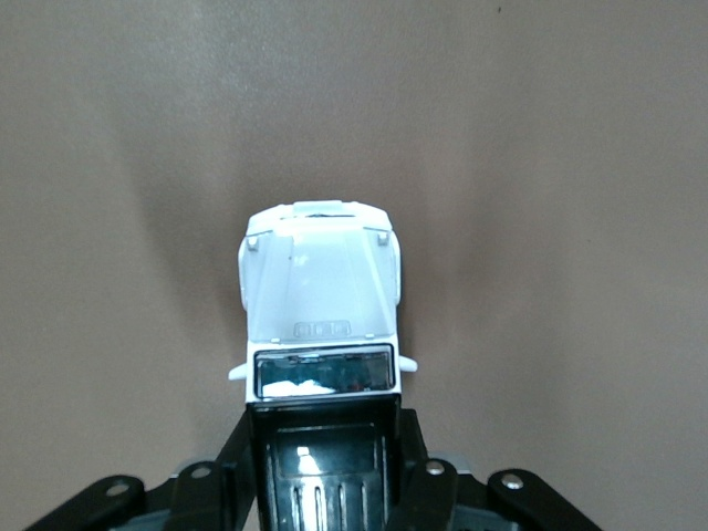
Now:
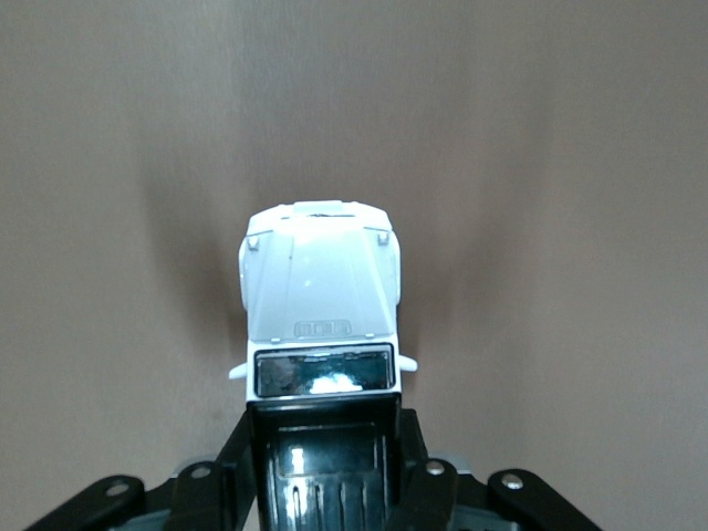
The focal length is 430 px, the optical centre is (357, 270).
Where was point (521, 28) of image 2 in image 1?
[520, 396]
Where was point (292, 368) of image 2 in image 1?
moved
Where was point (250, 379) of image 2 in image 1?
moved
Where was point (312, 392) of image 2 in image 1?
moved
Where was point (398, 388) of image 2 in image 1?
moved
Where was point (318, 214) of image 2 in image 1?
moved
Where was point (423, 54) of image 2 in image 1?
[438, 428]
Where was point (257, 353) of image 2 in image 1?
moved
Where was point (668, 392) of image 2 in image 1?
out of view
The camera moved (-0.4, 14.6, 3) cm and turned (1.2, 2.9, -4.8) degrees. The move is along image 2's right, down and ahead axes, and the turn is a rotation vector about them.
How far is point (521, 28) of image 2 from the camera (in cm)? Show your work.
Same point in image 1: (520, 396)
Lens distortion: small
Corrected for the turn = (520, 396) rotated by (-1.2, -2.9, 4.8) degrees = (485, 416)
Shift in y = 416 - 28 = 388 px
Pixels from centre = 416 - 270 = 146 px
Depth = (focal length * move down - pixels from centre * move ahead) / shift = (430 * 14.6 - 146 * 3) / 388 = (6278 - 438) / 388 = 5840 / 388 = 15.1 cm
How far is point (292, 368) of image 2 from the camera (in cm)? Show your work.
Same point in image 1: it moved, so can't triangulate
Estimated depth ~ 12.5 cm
